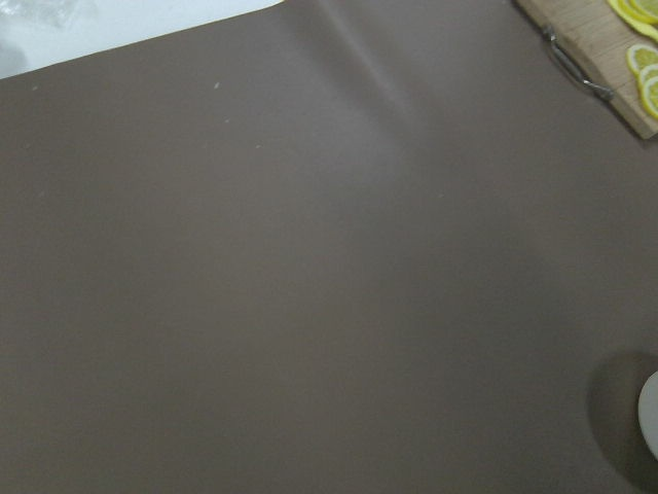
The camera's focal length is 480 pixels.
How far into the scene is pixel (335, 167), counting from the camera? Looks like 17.0in.
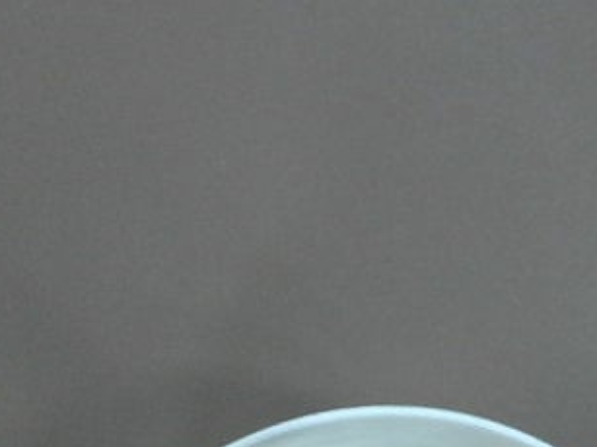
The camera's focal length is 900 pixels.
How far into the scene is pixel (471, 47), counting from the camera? Looks like 8.2in.
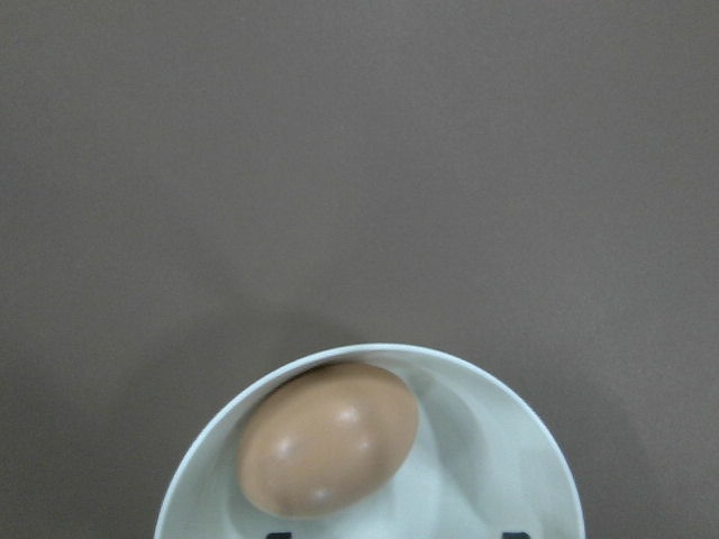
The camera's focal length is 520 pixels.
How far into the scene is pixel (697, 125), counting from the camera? Looks like 8.2in.
